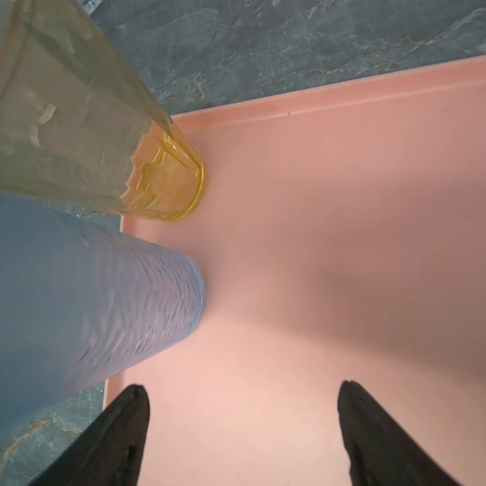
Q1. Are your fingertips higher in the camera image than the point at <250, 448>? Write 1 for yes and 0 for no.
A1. 1.

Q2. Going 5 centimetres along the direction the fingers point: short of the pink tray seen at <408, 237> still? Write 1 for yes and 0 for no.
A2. 1

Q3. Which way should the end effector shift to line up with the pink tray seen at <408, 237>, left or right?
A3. Right, judging by the image.

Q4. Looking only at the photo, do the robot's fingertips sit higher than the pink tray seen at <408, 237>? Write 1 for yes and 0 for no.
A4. 0.

